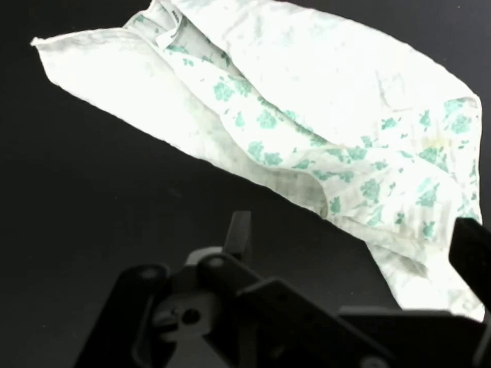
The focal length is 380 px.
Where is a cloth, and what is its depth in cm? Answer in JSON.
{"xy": [284, 92], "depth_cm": 25.3}
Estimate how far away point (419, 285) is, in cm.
29.2
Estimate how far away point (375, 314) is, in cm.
9.6
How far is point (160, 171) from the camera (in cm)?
30.0
